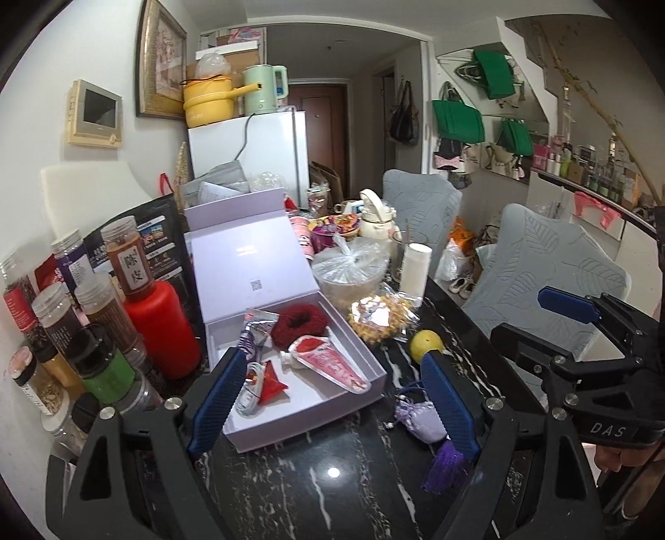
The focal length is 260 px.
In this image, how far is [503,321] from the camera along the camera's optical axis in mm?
570

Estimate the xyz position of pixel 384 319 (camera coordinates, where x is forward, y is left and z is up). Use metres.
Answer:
(0.426, -0.091, -0.065)

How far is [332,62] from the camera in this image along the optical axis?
2.211 meters

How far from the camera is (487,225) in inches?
68.94

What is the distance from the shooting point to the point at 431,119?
62.75 inches

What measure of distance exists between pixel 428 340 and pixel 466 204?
222.7 centimetres

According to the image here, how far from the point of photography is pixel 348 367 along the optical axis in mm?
334

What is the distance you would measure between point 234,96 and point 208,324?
0.917 m

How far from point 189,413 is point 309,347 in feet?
1.081

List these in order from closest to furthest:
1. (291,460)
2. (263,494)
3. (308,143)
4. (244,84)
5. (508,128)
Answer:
(263,494)
(291,460)
(244,84)
(508,128)
(308,143)

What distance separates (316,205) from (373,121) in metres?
2.635

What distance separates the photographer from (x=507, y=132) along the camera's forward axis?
159.5 cm

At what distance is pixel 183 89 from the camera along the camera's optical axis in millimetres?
729

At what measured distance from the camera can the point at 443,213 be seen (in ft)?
2.233

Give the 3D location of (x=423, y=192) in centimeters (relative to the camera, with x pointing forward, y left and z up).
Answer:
(82.4, -32.8, 31.4)

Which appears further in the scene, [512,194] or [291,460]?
[512,194]

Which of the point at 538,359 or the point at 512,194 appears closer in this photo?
the point at 538,359
